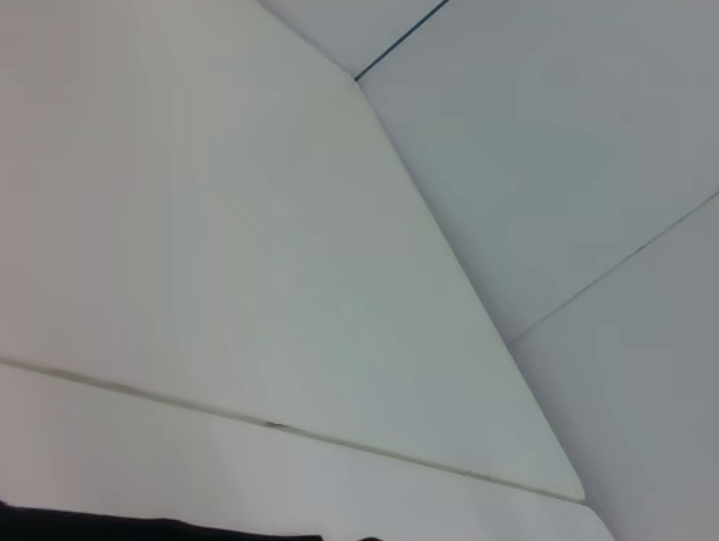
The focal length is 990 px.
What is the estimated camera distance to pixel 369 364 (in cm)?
68.0

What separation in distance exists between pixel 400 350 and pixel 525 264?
30.3 cm

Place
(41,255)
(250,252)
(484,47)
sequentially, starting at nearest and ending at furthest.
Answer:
1. (41,255)
2. (250,252)
3. (484,47)

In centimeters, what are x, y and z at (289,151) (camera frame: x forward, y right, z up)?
(82.2, -5.8, 9.8)

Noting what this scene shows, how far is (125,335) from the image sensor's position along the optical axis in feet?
1.543

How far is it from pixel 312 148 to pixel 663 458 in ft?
1.377

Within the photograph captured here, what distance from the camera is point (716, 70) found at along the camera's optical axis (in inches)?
36.84

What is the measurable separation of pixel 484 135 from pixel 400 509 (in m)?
0.571

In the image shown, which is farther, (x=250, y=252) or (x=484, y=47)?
(x=484, y=47)

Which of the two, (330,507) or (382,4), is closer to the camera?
(330,507)

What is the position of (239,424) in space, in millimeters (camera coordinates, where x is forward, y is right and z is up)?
(499, -60, -77)

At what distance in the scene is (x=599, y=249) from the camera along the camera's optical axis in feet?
3.154

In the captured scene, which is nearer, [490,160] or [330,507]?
[330,507]

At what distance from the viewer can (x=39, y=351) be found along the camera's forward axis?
0.414m

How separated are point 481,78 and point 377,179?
7.57 inches

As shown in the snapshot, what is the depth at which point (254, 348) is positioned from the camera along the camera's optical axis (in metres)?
0.561

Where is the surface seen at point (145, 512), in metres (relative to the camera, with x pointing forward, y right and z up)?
(0.403, -0.086, -0.097)

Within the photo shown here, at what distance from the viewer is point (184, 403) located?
1.552ft

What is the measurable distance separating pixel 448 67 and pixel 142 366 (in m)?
0.726

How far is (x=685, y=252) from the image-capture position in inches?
35.97

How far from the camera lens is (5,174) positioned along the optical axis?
0.476 meters

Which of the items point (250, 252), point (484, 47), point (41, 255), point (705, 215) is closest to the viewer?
point (41, 255)

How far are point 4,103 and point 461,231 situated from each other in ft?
2.014
